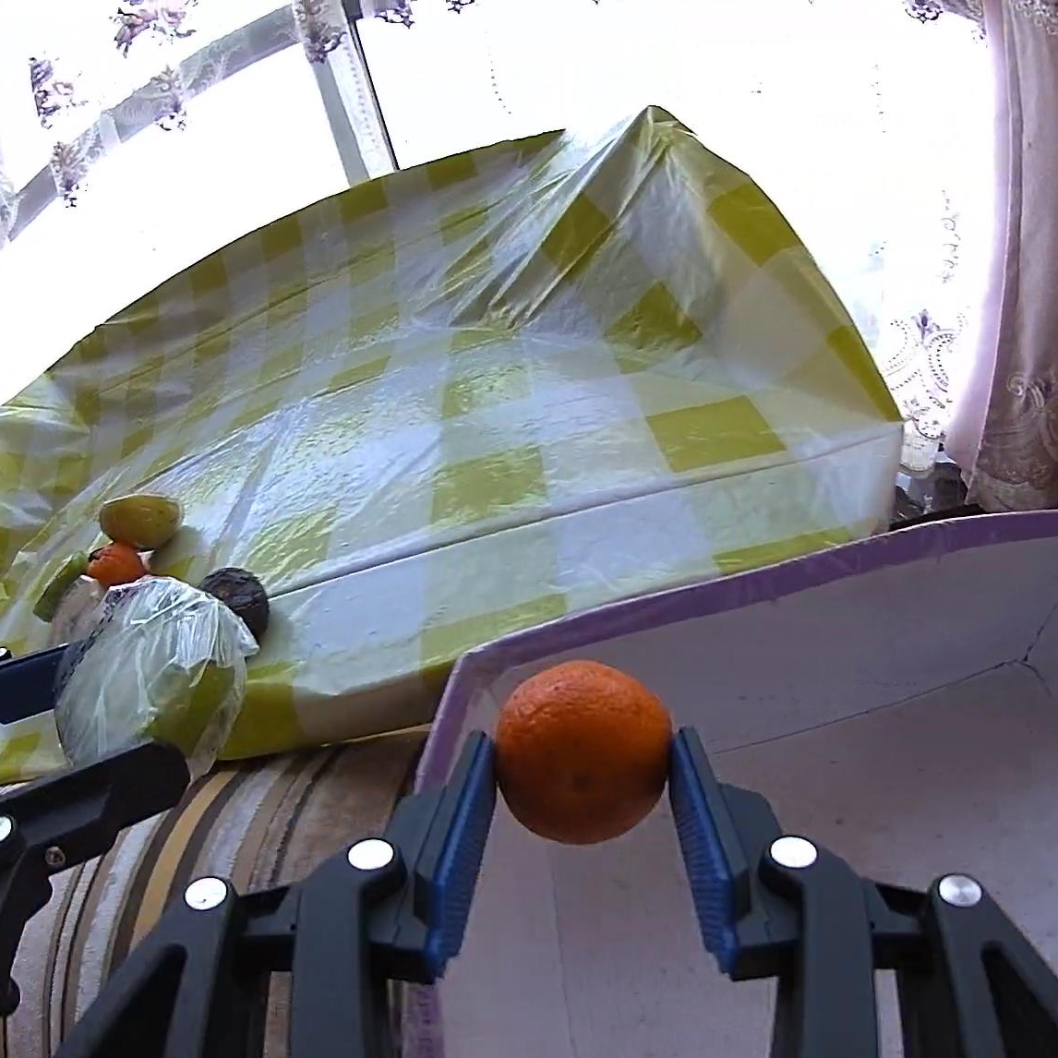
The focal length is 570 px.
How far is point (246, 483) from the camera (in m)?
0.34
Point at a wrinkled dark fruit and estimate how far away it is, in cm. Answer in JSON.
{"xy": [235, 585], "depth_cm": 22.6}
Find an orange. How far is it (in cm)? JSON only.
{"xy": [584, 735], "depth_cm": 11.1}
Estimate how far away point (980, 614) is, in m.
0.23
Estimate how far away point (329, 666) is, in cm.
21.0
